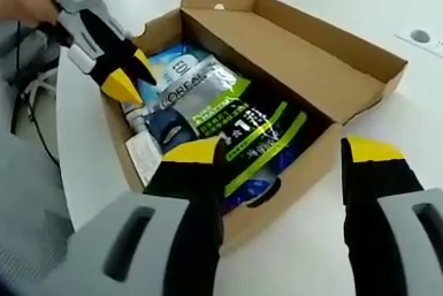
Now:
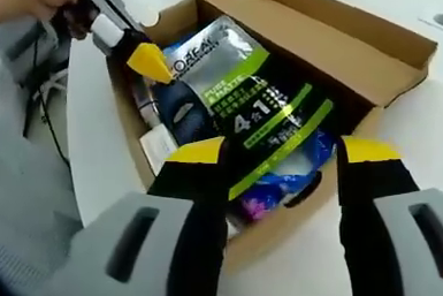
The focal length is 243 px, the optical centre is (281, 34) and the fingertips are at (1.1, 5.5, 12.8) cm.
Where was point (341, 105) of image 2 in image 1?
[313, 117]
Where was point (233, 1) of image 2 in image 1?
[215, 15]
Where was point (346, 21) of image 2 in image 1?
[322, 37]
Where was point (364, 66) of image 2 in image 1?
[332, 83]
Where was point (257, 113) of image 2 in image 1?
[238, 131]
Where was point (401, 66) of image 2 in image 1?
[371, 82]
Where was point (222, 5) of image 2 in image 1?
[204, 19]
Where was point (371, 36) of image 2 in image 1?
[344, 52]
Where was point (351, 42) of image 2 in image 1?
[325, 57]
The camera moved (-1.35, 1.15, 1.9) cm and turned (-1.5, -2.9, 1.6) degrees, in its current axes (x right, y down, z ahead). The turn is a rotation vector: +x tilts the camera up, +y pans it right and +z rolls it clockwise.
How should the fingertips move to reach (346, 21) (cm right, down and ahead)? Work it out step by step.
In image 1: (322, 37)
Lens distortion: too large to triangulate
Depth: about 33.6 cm
Right of the camera: about 9.3 cm
Down from the camera: about -1.8 cm
From the fingertips = (right, down, depth) - fingertips = (9.3, -1.8, 33.6) - (1.1, 5.5, 12.8) = (8.2, -7.3, 20.8) cm
Between the fingers? no
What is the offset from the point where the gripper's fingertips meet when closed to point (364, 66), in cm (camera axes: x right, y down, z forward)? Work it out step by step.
In image 1: (332, 83)
Lens distortion: too large to triangulate
Depth: about 22.6 cm
Right of the camera: about 8.1 cm
Down from the camera: about 3.1 cm
From the fingertips = (right, down, depth) - fingertips = (8.1, 3.1, 22.6) - (1.1, 5.5, 12.8) = (7.0, -2.4, 9.8) cm
Between the fingers? no
